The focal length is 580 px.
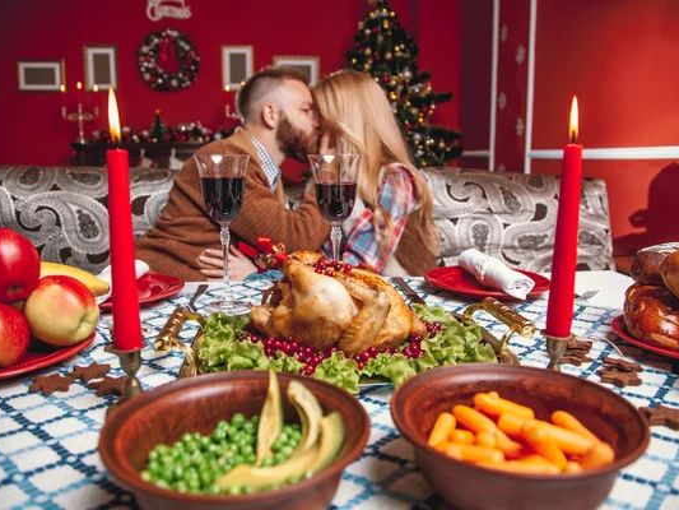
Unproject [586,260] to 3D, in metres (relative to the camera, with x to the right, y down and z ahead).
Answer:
(1.15, 0.03, 2.71)

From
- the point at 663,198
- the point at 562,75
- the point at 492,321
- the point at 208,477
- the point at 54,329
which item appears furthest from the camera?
the point at 562,75

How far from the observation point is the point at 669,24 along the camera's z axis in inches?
121

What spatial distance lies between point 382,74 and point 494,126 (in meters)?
1.28

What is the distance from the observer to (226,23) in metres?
5.97

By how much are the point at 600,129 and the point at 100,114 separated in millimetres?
4758

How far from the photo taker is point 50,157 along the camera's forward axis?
587 centimetres

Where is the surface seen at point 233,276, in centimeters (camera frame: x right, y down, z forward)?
(-39, 8, 212)

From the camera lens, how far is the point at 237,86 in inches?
238

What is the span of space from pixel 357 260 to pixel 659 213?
199 cm

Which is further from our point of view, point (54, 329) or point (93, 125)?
point (93, 125)

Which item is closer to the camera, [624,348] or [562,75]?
[624,348]

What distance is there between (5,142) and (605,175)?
554 cm

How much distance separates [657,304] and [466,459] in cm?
63

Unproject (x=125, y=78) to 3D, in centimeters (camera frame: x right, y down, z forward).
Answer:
(-220, -181, 588)

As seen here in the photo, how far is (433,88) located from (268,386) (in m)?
5.39

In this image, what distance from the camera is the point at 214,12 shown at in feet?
19.5

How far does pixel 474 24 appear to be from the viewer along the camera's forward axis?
17.4 feet

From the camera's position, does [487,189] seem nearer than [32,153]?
Yes

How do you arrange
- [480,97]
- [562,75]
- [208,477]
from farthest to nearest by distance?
[480,97]
[562,75]
[208,477]

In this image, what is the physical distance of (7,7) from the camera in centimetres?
557

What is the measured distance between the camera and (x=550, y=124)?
422cm

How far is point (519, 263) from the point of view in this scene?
2.71 metres
